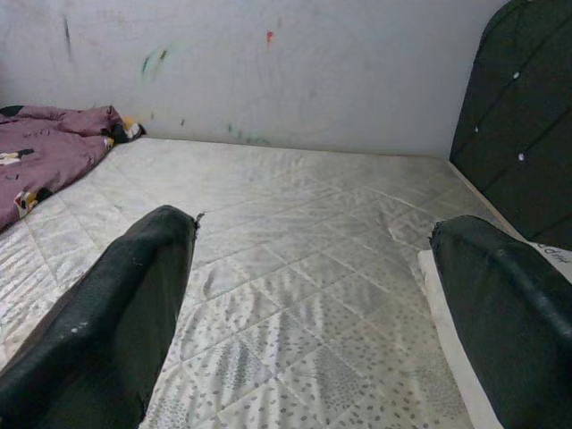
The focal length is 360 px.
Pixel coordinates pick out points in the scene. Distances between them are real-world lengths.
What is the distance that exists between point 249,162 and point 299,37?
0.46m

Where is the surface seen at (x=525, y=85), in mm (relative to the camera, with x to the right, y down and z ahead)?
(608, -320, 919)

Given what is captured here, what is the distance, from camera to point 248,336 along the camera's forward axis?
584 millimetres

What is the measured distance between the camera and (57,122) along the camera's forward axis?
130.9cm

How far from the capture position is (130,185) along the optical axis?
104.4 centimetres

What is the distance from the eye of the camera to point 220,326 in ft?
1.96

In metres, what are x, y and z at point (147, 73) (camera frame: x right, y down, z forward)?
(-0.512, -0.507, 1.332)

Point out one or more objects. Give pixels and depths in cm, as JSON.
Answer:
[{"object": "pale marked wall", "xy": [268, 63], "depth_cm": 128.1}]

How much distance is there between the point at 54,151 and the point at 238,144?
24.15 inches

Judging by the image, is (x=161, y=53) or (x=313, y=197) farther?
(x=161, y=53)

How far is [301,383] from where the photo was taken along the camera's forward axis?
0.52m

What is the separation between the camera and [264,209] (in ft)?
3.14

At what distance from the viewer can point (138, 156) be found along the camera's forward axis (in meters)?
1.24

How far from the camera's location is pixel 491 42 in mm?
1105

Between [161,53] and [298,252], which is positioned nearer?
[298,252]

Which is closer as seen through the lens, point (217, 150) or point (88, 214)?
point (88, 214)

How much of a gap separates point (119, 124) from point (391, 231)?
40.81 inches

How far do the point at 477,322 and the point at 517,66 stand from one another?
44.13 inches
